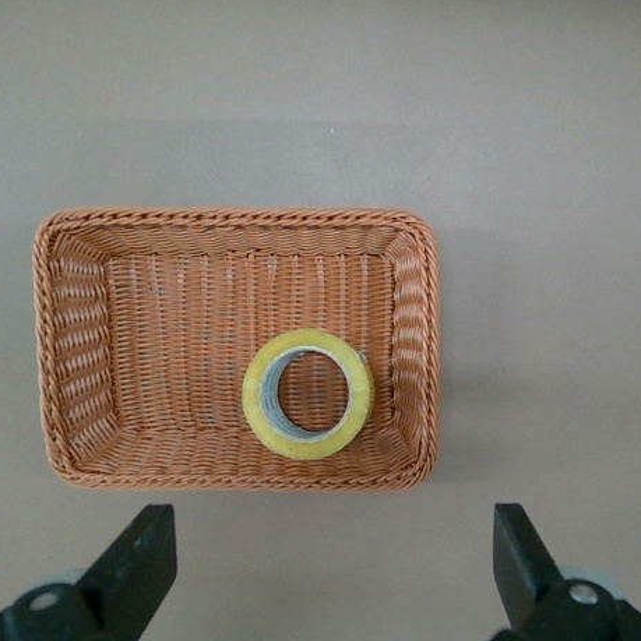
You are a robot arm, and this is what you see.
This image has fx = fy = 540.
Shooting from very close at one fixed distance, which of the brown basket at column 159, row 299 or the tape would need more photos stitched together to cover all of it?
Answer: the brown basket
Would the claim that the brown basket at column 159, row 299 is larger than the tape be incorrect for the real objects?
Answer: no
